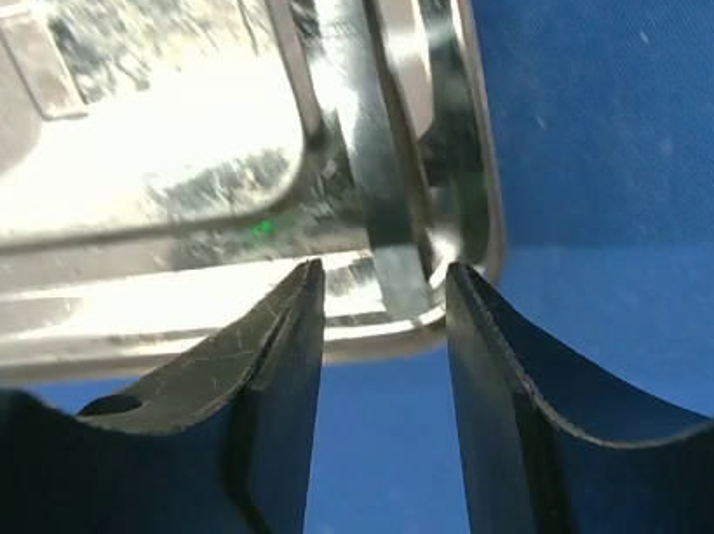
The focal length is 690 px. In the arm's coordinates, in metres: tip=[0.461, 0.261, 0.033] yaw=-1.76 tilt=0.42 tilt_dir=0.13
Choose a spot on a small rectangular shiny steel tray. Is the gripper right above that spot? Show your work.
Small rectangular shiny steel tray: pixel (150, 47)
Where the gripper would land: (388, 260)
Offset right in the image: about -0.051 m
Offset up in the image: about 0.046 m
Image right, in the arm's axes = (cos(yaw), sin(yaw)) = (cos(-1.76), sin(-1.76)) = (-0.188, -0.982)
Image up, in the arm's axes = (-sin(yaw), cos(yaw)) = (0.982, -0.188)
Move = offset right * image right + offset up * image up = -0.051 * (-0.188, -0.982) + 0.046 * (0.982, -0.188) = (0.055, 0.041) m
Target = tip + move = (0.461, 0.261) + (0.055, 0.041) = (0.516, 0.302) m
Length of the move = sqrt(0.055^2 + 0.041^2) = 0.069 m
Lined up (within 0.02 m)? 0.069 >= 0.02, so no
